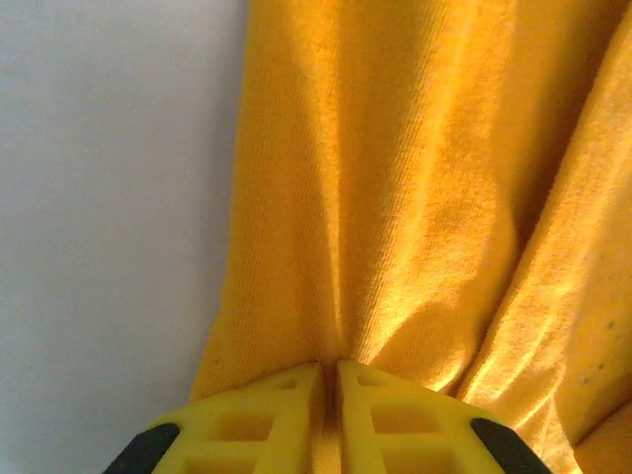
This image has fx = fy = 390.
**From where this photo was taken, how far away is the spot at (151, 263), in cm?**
Approx. 6.9 centimeters.

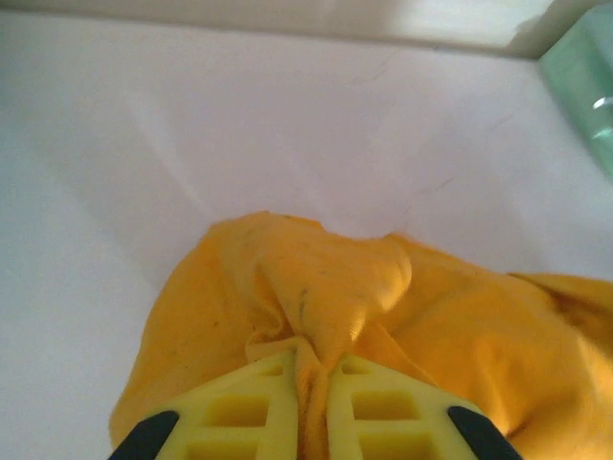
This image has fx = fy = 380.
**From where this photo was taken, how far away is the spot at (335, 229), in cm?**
Approx. 38.9 centimeters.

